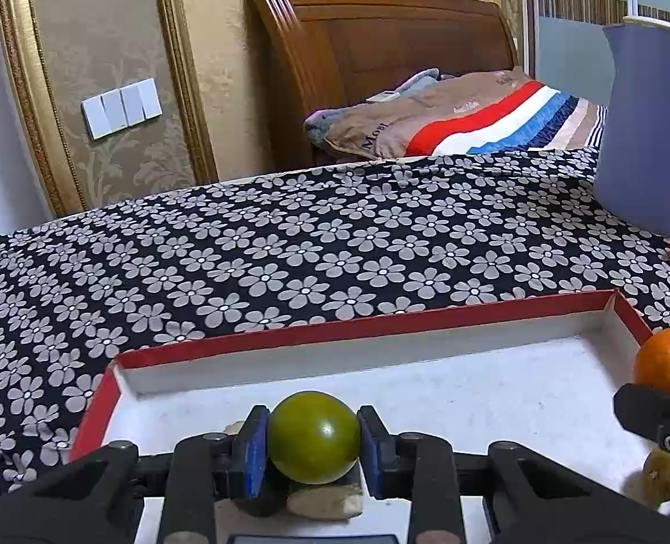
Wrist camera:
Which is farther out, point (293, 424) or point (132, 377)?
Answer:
point (132, 377)
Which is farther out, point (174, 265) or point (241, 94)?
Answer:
point (241, 94)
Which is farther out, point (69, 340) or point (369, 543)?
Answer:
point (69, 340)
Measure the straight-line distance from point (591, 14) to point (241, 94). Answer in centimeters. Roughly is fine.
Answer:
304 cm
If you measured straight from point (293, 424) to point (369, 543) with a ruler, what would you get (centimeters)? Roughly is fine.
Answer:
8 cm
